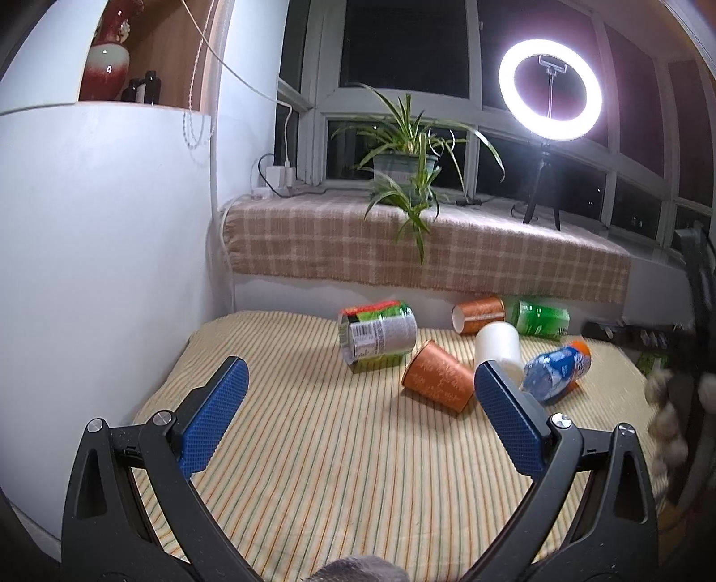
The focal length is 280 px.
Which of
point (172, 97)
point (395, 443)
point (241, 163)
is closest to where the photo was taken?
point (395, 443)

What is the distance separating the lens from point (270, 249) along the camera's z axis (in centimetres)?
49.6

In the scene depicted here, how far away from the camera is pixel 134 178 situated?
0.27 metres

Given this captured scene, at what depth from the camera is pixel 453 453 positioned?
0.802 feet

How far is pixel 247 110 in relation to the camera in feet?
1.67

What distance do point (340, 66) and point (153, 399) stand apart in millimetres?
1298

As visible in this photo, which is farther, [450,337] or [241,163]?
[241,163]

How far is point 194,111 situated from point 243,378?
1.626 ft

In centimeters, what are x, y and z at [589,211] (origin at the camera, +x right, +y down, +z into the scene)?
(124.4, -39.1, 106.9)

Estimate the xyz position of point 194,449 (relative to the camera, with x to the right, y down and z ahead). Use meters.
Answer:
(-0.049, 0.049, 0.060)

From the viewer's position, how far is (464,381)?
0.934ft

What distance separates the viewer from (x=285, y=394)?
319 mm

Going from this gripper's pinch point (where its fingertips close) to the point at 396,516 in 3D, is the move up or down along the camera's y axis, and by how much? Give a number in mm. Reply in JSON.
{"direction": "down", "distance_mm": 173}

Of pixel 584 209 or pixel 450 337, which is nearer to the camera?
pixel 450 337

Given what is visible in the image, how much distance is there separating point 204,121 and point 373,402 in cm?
54.6

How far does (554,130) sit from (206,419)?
0.71m

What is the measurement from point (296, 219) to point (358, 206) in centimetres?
12.2

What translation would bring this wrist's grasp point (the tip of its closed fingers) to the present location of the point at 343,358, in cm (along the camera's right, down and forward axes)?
(-2.4, 7.5, 26.3)

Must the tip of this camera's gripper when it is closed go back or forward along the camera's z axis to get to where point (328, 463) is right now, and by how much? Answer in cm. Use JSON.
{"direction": "forward", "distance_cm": 10.3}

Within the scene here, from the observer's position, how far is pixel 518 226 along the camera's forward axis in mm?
469

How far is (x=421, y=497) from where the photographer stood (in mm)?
197

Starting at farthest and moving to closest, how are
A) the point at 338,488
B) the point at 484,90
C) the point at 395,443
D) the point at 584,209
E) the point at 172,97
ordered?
the point at 584,209, the point at 484,90, the point at 172,97, the point at 395,443, the point at 338,488

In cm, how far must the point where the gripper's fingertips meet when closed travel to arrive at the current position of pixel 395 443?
19.4

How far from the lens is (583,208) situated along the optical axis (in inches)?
42.09

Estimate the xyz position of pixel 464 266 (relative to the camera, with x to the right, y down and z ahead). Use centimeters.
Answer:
(18.9, -3.1, 47.1)

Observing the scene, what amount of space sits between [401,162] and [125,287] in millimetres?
534

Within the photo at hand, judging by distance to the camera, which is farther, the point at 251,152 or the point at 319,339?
the point at 251,152
